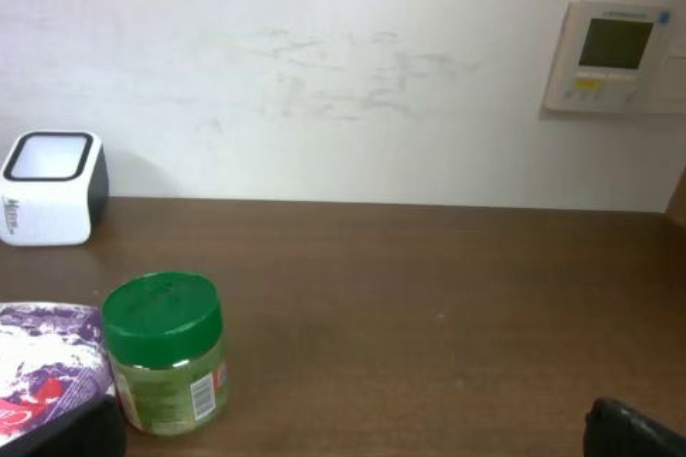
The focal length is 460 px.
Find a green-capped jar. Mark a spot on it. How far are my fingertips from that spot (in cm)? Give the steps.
Where the fingertips would meet: at (348, 421), depth ≈ 9.5 cm
Green-capped jar: at (163, 309), depth ≈ 26.5 cm
Forward = object depth − fingertip depth = 26.5 − 9.5 = 17.0 cm
Right of the fingertips ≈ -10.8 cm
Down from the fingertips ≈ -0.2 cm
Distance = √(forward² + right² + down²) = √(17.0² + (-10.8)² + (-0.2)²) = 20.1 cm
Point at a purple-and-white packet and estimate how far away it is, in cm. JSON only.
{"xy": [3, 361], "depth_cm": 24.9}
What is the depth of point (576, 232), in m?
0.618
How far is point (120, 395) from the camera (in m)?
0.280
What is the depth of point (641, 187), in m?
0.685
